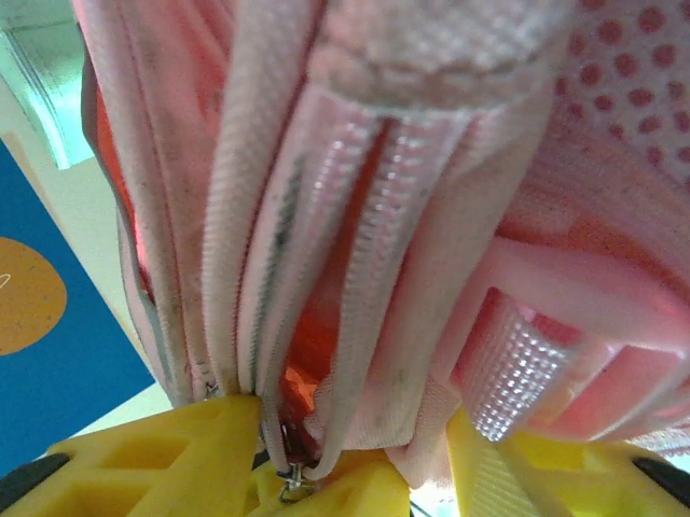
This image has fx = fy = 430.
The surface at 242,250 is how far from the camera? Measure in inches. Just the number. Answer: 2.6
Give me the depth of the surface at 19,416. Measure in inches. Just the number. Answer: 22.6
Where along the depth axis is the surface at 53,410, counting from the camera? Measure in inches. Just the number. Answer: 23.3
